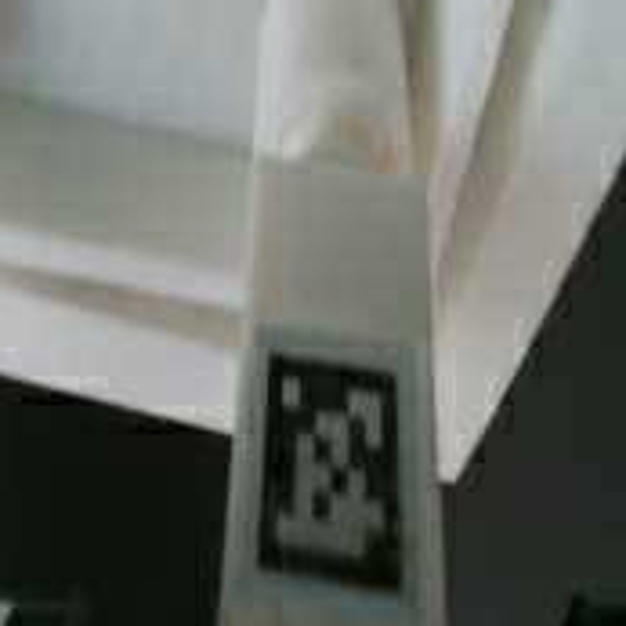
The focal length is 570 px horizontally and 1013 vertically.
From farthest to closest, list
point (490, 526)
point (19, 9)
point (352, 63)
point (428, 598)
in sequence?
point (490, 526), point (19, 9), point (352, 63), point (428, 598)

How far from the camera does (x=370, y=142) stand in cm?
11.1

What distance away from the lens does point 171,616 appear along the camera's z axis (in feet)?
0.869

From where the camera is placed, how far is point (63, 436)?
0.204m

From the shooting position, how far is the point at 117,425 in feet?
0.658

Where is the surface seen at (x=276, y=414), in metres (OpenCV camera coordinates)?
(-0.005, 0.009, 0.085)

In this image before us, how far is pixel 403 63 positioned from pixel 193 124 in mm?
54

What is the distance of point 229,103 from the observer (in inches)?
5.53

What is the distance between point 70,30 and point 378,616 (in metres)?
0.105

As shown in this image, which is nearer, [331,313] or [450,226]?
[331,313]

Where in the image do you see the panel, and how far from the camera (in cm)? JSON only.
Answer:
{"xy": [95, 215], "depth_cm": 13.0}

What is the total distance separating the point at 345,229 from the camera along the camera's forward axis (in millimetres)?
96

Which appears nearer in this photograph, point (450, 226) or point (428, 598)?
point (428, 598)

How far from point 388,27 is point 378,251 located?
3.6cm

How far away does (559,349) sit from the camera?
182mm

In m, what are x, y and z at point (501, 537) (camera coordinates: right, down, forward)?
(0.075, 0.050, 0.230)

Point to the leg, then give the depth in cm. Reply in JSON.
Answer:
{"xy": [334, 486], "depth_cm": 8.3}

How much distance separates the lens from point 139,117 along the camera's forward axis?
0.142 meters

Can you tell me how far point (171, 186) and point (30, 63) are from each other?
3.7 centimetres
